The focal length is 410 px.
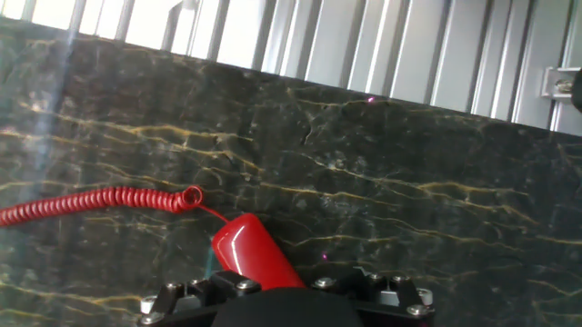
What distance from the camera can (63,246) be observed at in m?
0.35

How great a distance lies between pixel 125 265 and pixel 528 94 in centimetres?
39.6

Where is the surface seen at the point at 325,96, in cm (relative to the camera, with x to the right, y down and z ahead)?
(2.8, -5.7, 36.9)

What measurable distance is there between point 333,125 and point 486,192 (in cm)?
15.3

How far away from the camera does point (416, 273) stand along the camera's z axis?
1.212 feet

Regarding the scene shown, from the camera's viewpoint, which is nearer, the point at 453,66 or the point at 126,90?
the point at 126,90

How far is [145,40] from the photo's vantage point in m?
0.36

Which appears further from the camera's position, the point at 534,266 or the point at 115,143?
the point at 534,266

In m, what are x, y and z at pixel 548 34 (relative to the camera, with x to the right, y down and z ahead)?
(0.243, -0.119, 0.392)

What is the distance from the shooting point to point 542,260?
0.38m

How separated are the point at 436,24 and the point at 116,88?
0.964 ft

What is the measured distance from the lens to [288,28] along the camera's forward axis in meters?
0.37

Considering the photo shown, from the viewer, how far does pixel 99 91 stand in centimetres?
35.4

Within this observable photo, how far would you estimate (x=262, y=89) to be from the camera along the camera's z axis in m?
0.36

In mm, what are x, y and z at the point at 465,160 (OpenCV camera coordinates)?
(157, 1, 378)

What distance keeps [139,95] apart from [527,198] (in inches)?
14.24

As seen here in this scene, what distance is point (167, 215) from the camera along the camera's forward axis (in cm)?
35.5

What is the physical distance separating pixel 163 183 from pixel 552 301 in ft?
1.21

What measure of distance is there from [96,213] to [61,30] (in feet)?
0.52

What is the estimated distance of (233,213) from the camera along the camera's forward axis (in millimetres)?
359

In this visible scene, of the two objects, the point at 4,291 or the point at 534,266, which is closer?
the point at 4,291
